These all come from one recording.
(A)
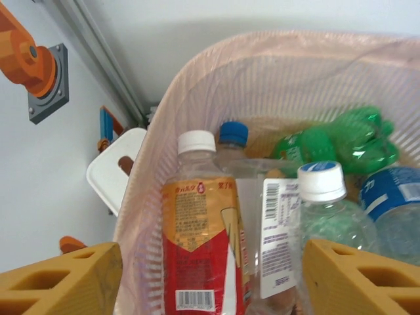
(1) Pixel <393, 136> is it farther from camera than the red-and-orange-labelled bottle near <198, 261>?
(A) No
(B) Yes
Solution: B
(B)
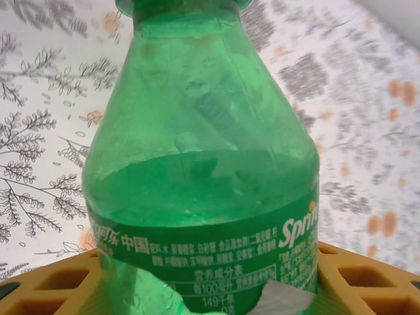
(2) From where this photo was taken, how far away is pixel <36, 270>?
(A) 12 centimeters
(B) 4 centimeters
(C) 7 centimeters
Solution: C
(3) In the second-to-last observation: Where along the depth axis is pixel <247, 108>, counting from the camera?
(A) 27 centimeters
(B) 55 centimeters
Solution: A
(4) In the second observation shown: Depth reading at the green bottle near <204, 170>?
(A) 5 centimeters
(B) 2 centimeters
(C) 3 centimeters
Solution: A
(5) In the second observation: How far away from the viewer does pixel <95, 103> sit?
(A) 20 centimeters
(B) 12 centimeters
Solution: A
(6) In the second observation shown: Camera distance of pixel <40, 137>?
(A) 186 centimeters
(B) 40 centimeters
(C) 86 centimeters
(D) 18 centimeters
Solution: D
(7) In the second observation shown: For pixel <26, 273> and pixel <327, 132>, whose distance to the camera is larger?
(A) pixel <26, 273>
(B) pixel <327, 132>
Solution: B
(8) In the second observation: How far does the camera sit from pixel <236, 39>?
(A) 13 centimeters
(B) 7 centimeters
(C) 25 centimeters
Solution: B
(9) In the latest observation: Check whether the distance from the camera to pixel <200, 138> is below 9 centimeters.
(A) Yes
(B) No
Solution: A
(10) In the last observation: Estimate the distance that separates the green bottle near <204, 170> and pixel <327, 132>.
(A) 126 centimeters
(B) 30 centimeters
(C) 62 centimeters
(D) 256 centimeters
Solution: B
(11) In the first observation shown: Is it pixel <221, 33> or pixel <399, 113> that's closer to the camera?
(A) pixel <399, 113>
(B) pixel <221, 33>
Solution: A
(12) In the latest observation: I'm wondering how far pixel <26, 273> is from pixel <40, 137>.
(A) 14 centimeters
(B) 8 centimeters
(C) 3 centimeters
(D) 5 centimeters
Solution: A
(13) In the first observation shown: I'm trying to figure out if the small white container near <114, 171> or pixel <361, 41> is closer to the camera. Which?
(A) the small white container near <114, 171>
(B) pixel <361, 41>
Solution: B
